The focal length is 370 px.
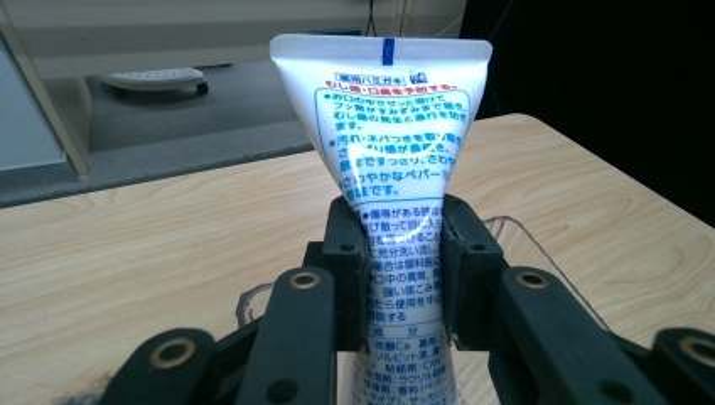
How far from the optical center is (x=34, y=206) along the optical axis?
0.937ft

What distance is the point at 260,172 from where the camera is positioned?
342 mm

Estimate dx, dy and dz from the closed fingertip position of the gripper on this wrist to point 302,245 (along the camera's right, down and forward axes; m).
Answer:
(-0.052, 0.025, 0.166)

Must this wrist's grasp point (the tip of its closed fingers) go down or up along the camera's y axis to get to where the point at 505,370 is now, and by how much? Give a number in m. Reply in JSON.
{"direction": "down", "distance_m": 0.025}

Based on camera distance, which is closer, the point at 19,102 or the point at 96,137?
the point at 19,102

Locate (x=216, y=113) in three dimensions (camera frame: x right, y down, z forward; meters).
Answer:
(-0.589, -0.371, 1.524)

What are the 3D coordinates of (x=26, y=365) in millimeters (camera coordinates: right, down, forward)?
(-181, 89, 199)

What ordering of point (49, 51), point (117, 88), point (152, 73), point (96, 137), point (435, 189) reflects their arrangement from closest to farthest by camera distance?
point (435, 189)
point (49, 51)
point (96, 137)
point (152, 73)
point (117, 88)

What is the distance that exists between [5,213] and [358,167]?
32.8 centimetres

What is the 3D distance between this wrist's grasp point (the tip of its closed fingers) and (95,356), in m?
0.199

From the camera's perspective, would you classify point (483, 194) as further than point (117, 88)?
No

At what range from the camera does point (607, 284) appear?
27.7cm

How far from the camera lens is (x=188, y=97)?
161.0cm

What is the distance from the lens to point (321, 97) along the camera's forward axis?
0.309 feet

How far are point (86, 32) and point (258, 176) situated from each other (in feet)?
3.299

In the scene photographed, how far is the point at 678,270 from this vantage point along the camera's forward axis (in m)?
0.294

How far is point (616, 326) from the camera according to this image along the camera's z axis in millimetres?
249

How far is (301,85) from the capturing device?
0.094 m

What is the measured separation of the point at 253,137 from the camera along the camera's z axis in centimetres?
141.4

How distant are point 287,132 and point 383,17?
554 mm

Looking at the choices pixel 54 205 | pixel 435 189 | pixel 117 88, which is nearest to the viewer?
pixel 435 189

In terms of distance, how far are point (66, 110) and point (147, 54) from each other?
337 mm

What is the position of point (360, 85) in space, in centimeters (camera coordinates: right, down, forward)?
(0.1, -3.1, 9.5)

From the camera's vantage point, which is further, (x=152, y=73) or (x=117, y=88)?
(x=117, y=88)

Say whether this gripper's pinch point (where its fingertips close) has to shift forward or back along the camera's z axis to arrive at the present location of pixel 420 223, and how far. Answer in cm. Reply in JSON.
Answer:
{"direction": "back", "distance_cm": 2.3}

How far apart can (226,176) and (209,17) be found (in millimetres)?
959

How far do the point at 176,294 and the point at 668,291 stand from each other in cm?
35.9
